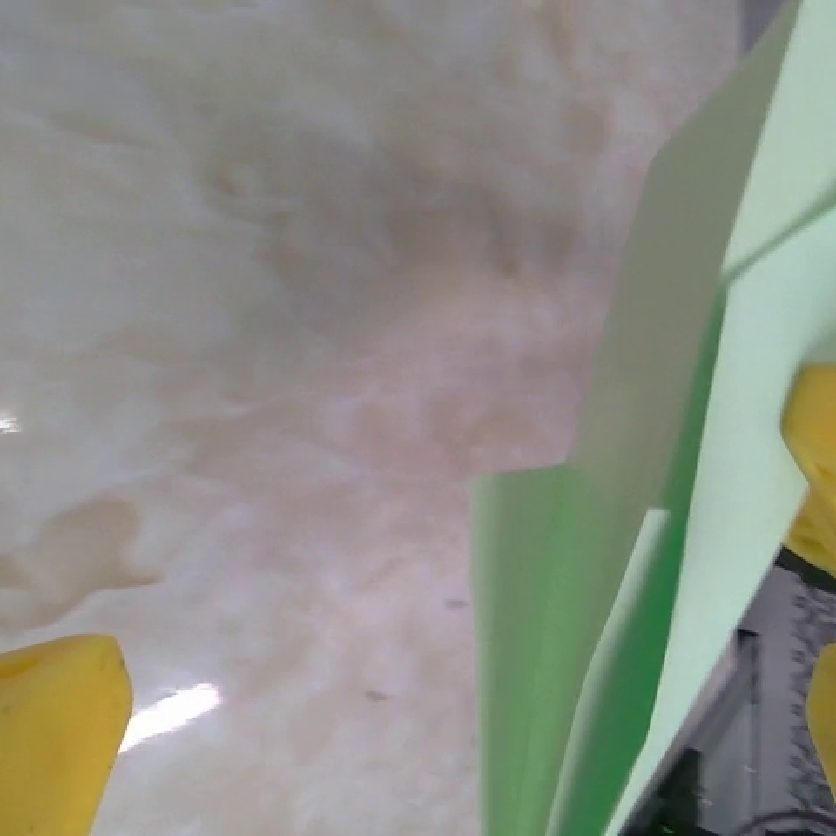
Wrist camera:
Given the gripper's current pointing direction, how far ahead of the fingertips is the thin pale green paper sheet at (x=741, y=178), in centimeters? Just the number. 4.8
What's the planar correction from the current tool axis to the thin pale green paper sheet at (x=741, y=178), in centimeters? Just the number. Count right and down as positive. [4.4, -5.9]
